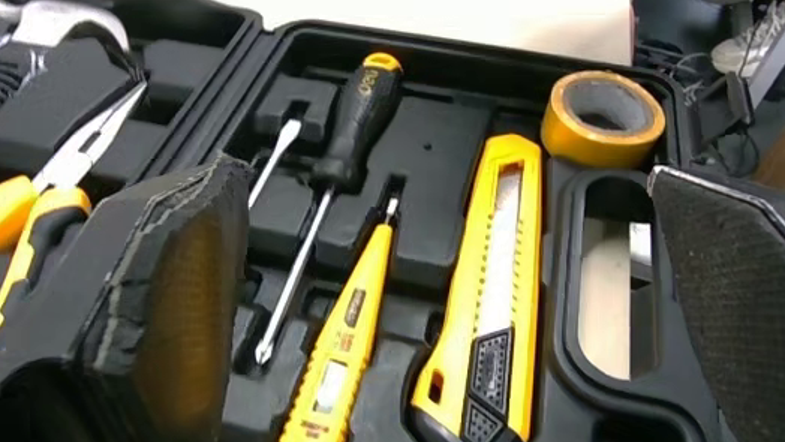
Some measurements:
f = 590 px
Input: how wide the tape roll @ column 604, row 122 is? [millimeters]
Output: 45 mm
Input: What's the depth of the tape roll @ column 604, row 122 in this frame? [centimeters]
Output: 25.0 cm
